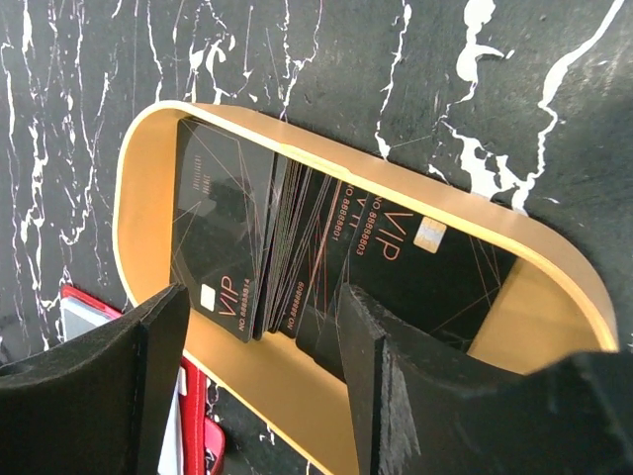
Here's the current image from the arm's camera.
Which one is deeper in the image, the spot at (507, 54) or the spot at (298, 386)? Answer: the spot at (298, 386)
between the spot at (249, 283) and the spot at (83, 387) which is further from camera Answer: the spot at (249, 283)
Judging from the image, how far is the spot at (298, 386) from the spot at (507, 54)? Give it in millimetres. Answer: 140 mm
Which is closer: the spot at (138, 180), the spot at (367, 168)? Answer: the spot at (367, 168)
In this picture, how far from the camera is the spot at (234, 286)? Give it in millimetres. Answer: 180 mm
